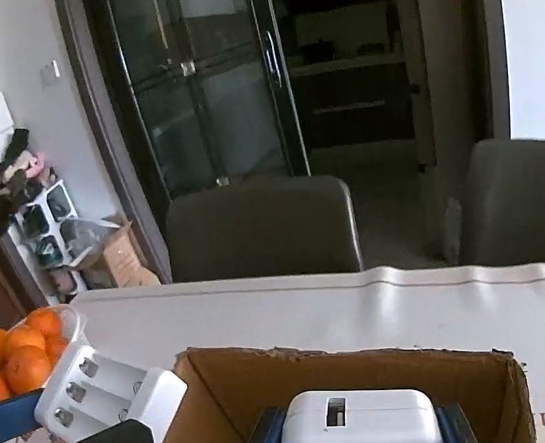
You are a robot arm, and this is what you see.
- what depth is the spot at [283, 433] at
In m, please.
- about 0.095 m
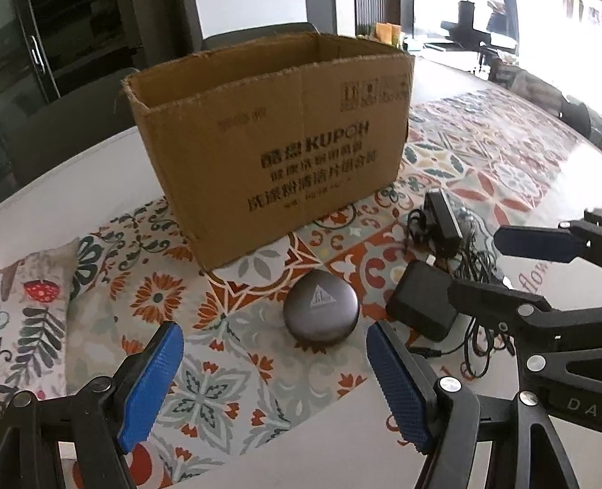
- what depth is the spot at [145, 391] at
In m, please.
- about 0.073 m
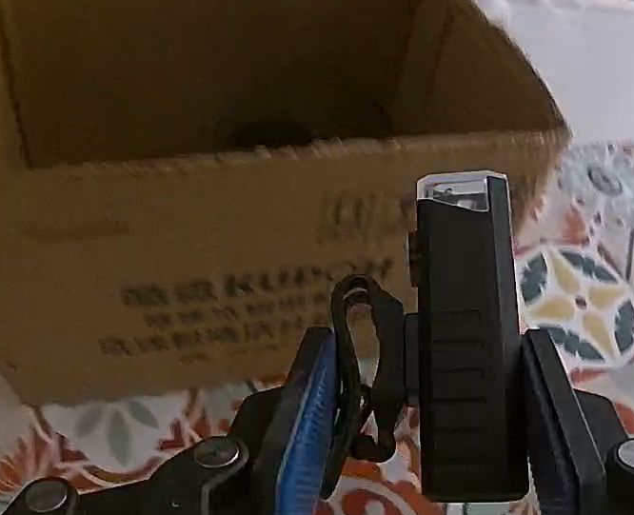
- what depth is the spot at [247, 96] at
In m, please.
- about 0.320 m
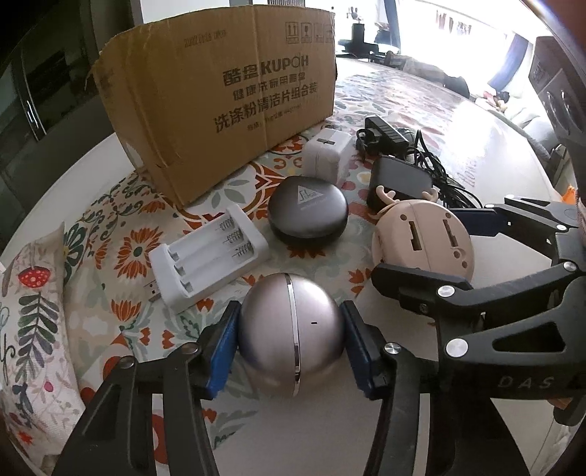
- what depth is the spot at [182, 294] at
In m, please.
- about 0.120 m
